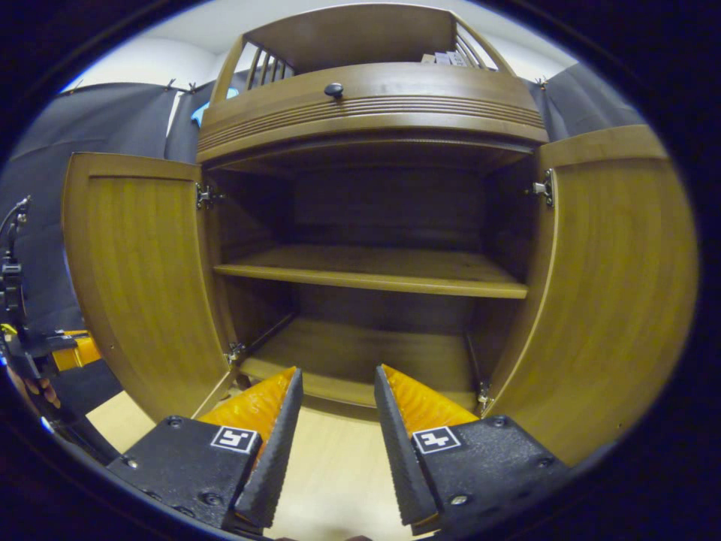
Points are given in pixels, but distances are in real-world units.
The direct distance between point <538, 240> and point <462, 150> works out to 172 millimetres.
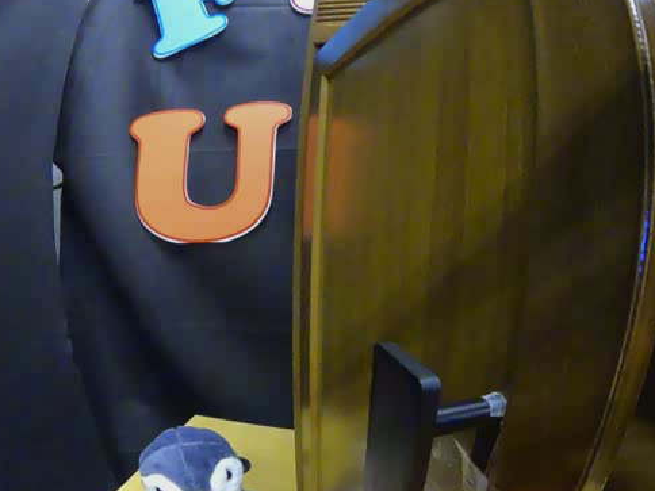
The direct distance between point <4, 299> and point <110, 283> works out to 221 millimetres.
